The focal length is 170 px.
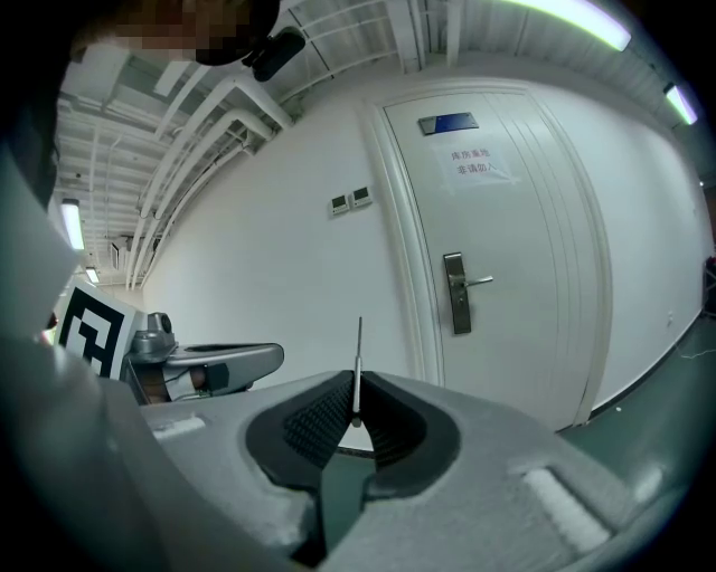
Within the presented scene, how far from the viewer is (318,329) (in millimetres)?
817

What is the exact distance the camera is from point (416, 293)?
65.7 centimetres

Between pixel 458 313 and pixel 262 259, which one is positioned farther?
pixel 262 259

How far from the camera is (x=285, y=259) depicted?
85.6 centimetres

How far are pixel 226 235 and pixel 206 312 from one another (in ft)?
2.41

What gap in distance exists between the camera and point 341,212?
743 mm

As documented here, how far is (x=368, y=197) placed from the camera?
2.287 feet

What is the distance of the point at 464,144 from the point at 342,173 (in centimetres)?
58.7

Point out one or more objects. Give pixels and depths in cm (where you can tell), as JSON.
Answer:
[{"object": "lock plate", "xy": [457, 293], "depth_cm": 61.6}, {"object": "key", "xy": [358, 358]}]

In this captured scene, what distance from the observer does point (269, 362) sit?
0.464ft

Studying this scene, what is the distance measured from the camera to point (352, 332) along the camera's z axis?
0.76 m

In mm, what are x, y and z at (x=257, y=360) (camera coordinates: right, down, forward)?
(-91, 68, 132)

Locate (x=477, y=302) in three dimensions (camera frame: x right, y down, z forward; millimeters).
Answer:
(474, 68, 596)

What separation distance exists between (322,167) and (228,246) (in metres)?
0.86

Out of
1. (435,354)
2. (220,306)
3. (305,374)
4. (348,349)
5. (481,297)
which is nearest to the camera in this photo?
(481,297)

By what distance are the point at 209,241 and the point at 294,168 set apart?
977 millimetres

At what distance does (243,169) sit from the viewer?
0.96 metres

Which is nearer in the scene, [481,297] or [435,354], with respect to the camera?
[481,297]
